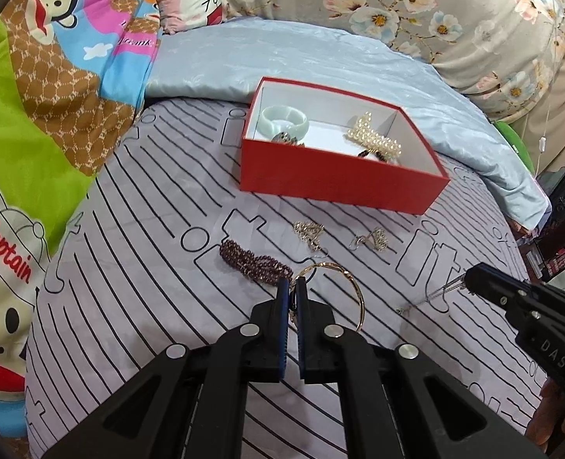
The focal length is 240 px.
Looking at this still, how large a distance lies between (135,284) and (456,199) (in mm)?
429

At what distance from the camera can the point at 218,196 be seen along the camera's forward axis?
0.235 metres

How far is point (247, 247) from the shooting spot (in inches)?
8.24

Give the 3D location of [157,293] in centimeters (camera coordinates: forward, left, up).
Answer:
(16.9, 10.0, -5.2)

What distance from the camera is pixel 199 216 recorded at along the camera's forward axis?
0.218 m

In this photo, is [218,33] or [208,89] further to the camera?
[218,33]

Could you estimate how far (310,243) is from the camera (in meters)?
0.222

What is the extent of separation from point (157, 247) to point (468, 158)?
55.7cm

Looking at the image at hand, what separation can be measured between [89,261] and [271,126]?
265 millimetres

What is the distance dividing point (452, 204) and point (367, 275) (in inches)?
8.29

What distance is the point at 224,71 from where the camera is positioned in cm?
34.9

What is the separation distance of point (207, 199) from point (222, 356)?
188 millimetres

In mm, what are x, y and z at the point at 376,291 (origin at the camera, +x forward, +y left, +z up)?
(203, -86, -58)

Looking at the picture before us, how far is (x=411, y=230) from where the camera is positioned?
251mm

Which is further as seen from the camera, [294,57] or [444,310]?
[294,57]

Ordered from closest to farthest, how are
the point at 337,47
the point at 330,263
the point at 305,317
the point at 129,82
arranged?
the point at 305,317
the point at 330,263
the point at 129,82
the point at 337,47

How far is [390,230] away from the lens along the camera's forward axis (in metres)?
0.246

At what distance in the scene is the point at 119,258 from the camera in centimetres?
17.6

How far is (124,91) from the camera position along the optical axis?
0.288 meters

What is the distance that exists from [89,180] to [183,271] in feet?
0.796

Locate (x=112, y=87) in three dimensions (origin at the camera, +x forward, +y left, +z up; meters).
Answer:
(0.278, 0.294, 0.237)

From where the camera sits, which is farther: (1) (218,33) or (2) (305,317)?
(1) (218,33)

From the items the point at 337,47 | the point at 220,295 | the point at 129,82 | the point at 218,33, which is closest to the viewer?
the point at 220,295
